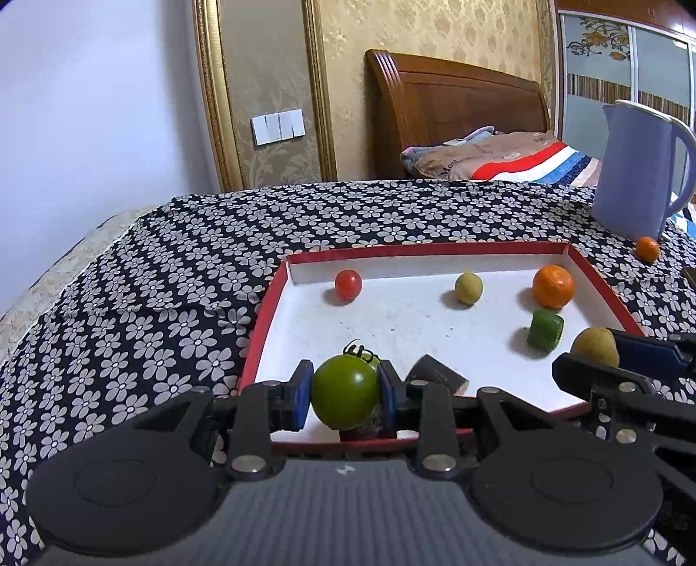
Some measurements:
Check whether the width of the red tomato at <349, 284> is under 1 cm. no
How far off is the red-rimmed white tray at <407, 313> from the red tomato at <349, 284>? 5.9 cm
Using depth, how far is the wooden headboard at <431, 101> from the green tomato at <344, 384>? 139.0 cm
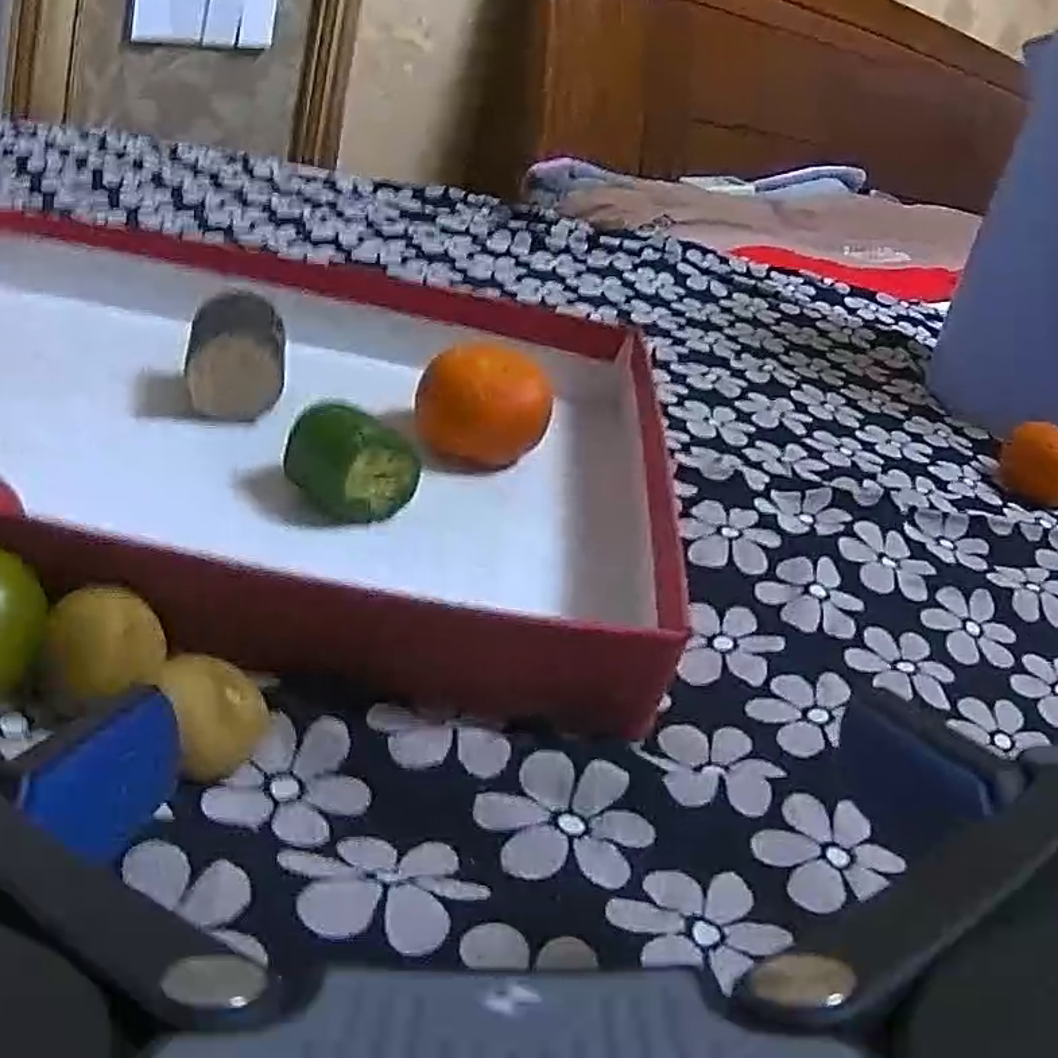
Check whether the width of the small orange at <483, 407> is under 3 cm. no
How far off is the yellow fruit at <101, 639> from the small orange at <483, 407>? 15.3 cm
